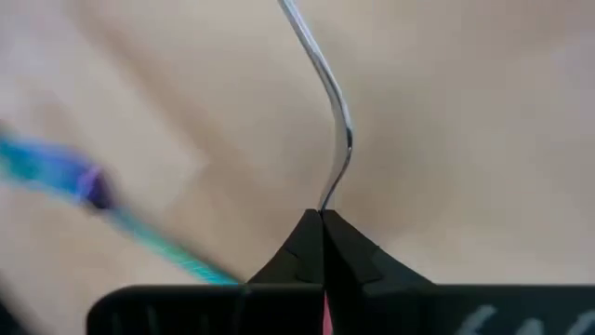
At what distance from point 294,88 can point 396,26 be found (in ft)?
0.133

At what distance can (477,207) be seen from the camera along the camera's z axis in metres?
0.100

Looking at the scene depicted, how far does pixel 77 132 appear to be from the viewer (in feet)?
0.511

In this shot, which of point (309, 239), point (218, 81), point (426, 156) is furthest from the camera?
point (218, 81)

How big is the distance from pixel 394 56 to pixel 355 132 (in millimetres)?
28

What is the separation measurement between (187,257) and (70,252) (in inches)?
3.34

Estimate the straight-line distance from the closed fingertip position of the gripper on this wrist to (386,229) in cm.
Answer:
2.3

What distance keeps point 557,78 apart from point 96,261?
0.719 feet

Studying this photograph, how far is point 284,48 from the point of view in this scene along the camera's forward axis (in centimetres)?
11.3

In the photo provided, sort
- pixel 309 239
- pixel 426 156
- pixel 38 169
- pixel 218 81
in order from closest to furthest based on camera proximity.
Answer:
pixel 309 239 < pixel 426 156 < pixel 218 81 < pixel 38 169

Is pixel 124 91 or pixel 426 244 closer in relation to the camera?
pixel 426 244

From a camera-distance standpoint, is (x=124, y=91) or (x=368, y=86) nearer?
(x=368, y=86)

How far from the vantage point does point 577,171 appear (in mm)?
89

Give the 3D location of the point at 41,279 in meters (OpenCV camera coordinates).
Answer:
(-0.160, 0.069, 0.187)

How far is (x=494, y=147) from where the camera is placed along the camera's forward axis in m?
0.096

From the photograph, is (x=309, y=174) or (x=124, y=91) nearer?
(x=309, y=174)

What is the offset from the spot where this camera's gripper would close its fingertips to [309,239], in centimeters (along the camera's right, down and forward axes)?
(-0.7, 0.0, -2.9)

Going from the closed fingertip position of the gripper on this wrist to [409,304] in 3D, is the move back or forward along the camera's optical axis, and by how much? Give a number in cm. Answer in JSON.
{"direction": "back", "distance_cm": 6.6}

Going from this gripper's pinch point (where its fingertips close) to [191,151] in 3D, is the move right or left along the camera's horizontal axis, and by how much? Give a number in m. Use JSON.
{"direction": "left", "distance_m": 0.057}

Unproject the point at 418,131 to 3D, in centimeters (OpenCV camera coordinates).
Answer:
(4.1, -1.3, 10.2)

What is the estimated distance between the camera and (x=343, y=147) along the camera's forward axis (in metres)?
0.111

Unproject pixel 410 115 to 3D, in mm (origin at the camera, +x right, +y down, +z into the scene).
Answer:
(39, -18, 102)

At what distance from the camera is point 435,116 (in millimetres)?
100

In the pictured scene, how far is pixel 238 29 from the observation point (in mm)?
117

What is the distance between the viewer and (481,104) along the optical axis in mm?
95

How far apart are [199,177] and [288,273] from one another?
8.5 centimetres
